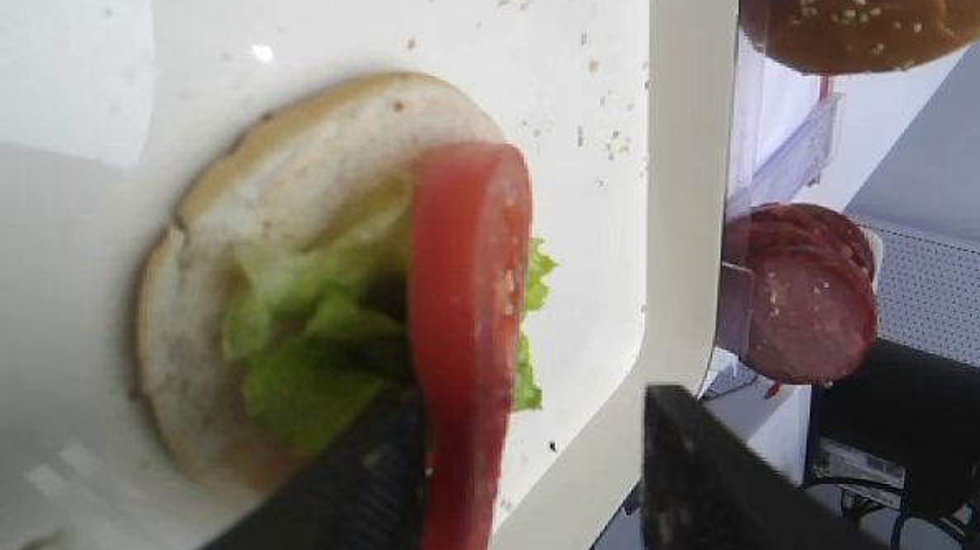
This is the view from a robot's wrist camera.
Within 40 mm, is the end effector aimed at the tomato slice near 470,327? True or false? true
